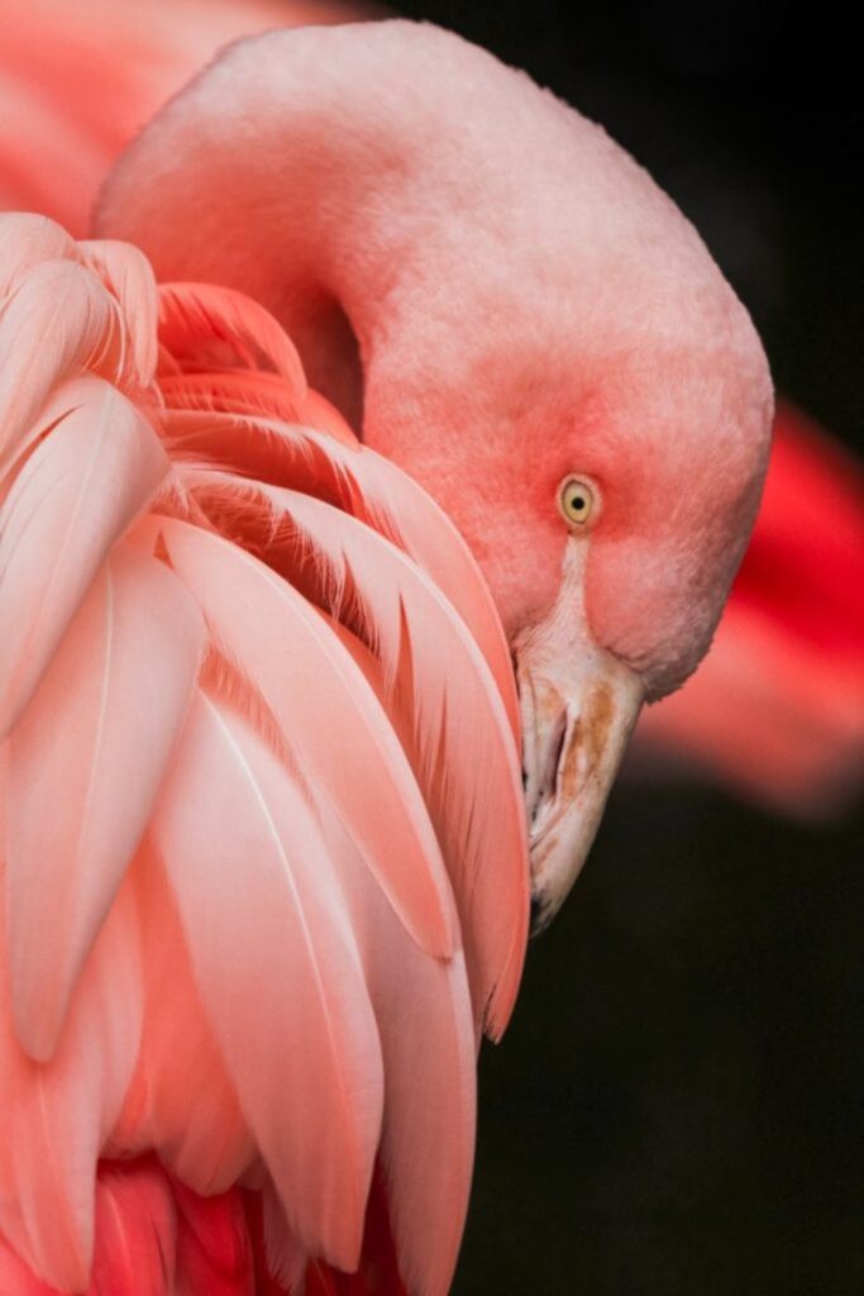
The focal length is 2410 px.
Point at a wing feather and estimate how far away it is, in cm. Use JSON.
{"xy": [277, 970], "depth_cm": 46.7}
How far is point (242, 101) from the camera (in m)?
0.582
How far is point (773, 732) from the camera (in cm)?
64.6
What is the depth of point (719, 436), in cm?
54.4
